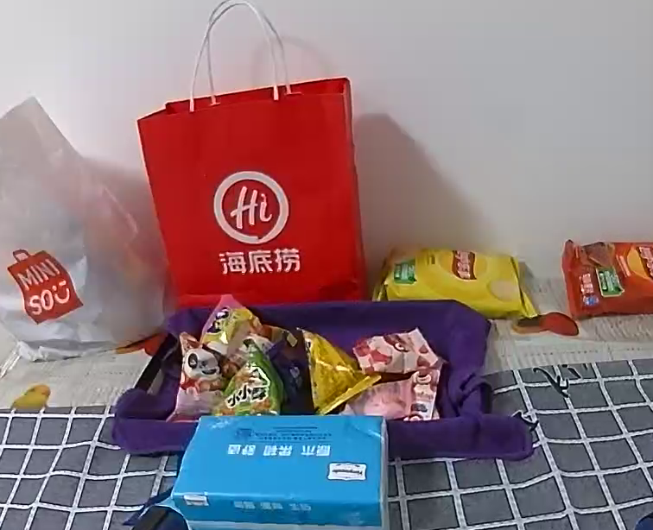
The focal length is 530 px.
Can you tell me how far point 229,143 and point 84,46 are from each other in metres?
0.299

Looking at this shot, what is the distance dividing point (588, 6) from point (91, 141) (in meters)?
0.663

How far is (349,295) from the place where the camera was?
60.9 cm

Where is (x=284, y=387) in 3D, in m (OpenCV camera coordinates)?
(-0.040, 0.112, 0.486)

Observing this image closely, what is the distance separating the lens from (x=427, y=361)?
1.590ft

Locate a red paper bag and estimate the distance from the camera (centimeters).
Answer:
(253,198), 57.4 centimeters

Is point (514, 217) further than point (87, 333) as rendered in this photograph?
Yes

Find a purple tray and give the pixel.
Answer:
(452, 326)

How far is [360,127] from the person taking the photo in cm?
65.0

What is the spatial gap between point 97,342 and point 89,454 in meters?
0.198

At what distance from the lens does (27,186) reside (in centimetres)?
51.6

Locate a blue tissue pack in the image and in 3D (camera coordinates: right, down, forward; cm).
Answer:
[283, 478], at (-3.3, 14.7, 35.0)

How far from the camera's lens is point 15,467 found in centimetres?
46.0

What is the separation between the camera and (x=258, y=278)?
0.615m

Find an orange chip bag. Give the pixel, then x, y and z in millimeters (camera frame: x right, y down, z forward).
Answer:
[634, 280], at (382, 7, 587)

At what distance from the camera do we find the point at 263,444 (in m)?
0.380

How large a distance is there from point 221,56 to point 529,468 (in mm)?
574

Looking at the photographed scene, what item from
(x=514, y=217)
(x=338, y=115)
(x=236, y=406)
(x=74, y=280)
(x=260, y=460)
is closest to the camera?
(x=260, y=460)

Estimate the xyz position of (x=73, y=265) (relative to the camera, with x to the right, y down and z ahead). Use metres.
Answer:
(-0.296, -0.010, 0.574)

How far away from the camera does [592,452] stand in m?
0.393

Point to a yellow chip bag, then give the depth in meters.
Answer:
(456,280), 0.617 meters

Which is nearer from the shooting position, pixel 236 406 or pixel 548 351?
pixel 236 406

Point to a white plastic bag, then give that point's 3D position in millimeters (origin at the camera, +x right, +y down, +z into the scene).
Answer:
(42,249), at (-332, -31, 561)
